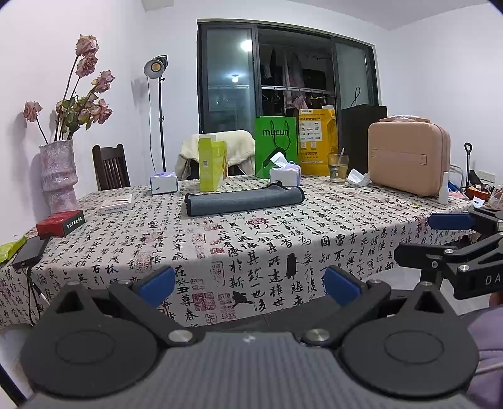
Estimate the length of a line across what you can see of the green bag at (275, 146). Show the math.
Actual size ≈ 18.5 cm
Opposite edges: (255, 147), (297, 146)
Apparent size = sqrt((297 - 255)^2 + (147 - 146)^2) = 42 px
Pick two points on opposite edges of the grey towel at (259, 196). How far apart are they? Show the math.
Actual size ≈ 29.2 cm
Opposite edges: (186, 206), (303, 191)
Apparent size = sqrt((303 - 186)^2 + (206 - 191)^2) = 118 px
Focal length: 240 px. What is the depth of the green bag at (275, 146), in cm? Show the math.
Distance from the camera = focal length * actual size / apparent size = 240 * 18.5 / 42 = 105.7 cm
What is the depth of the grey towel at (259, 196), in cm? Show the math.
Distance from the camera = focal length * actual size / apparent size = 240 * 29.2 / 118 = 59.4 cm
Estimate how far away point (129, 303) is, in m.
0.07
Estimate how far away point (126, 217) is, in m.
0.55
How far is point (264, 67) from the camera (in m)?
3.27
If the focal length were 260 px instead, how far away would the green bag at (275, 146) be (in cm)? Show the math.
Distance from the camera = focal length * actual size / apparent size = 260 * 18.5 / 42 = 114.5 cm
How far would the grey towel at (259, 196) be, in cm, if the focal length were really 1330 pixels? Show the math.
Distance from the camera = focal length * actual size / apparent size = 1330 * 29.2 / 118 = 329.1 cm
